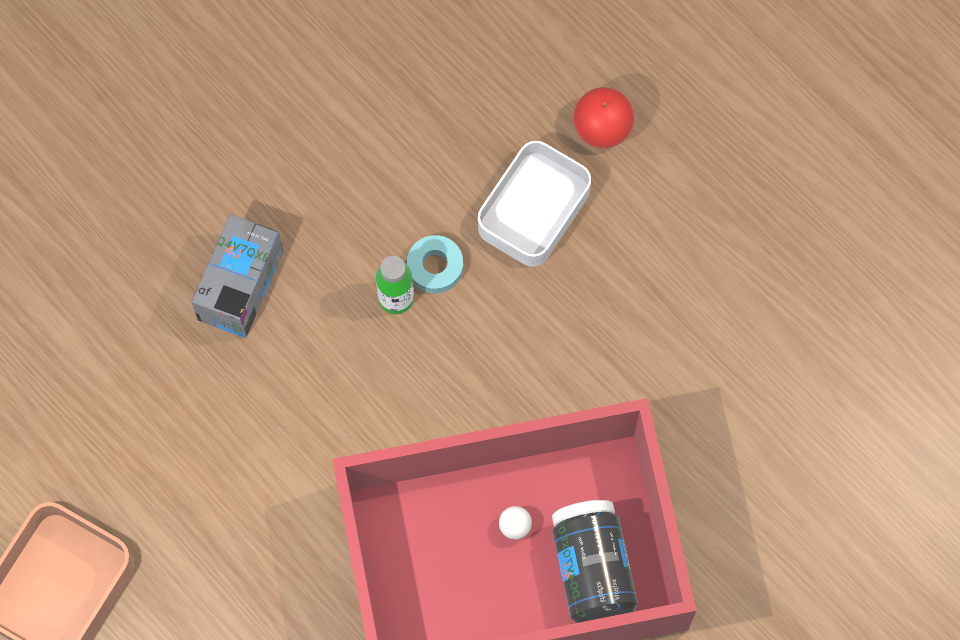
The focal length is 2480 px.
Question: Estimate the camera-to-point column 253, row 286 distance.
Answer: 3.03 metres

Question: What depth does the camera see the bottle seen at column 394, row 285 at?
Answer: 3.01 metres

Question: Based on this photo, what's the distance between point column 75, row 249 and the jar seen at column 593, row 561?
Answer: 0.77 metres

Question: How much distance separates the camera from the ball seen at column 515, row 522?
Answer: 2.97 metres

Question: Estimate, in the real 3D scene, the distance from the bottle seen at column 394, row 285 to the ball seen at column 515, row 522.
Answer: 0.32 metres

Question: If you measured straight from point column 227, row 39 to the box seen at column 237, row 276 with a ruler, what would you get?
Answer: 0.36 metres

